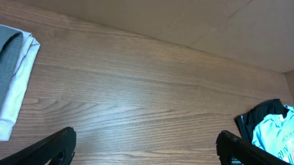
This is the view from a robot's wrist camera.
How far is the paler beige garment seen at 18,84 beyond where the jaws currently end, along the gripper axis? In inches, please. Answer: 8.7
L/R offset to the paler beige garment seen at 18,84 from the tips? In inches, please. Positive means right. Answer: -11.3
